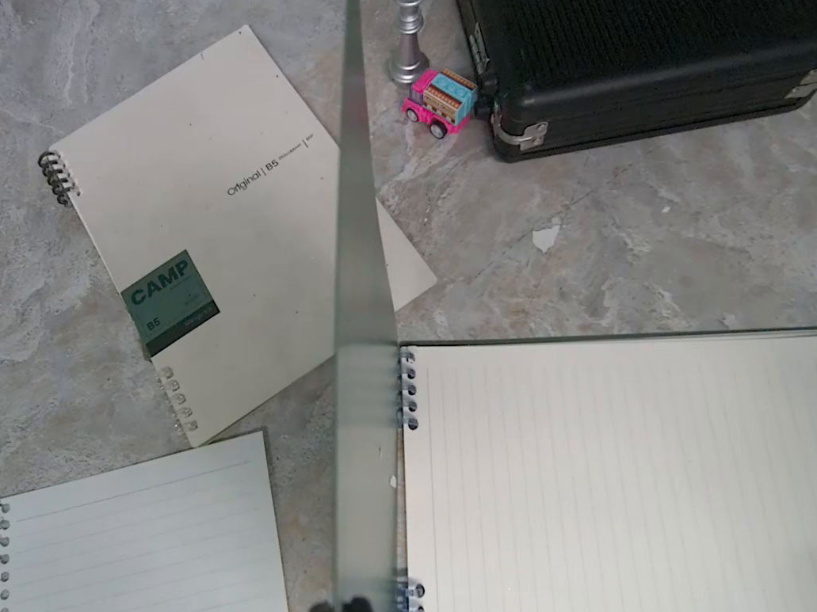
nearer to lens (the pink toy car near (441, 97) / the lined page near (140, 586)): the lined page
width (the pink toy car near (441, 97)): 0.046 m
depth of the beige CAMP notebook near (199, 176): 0.400 m
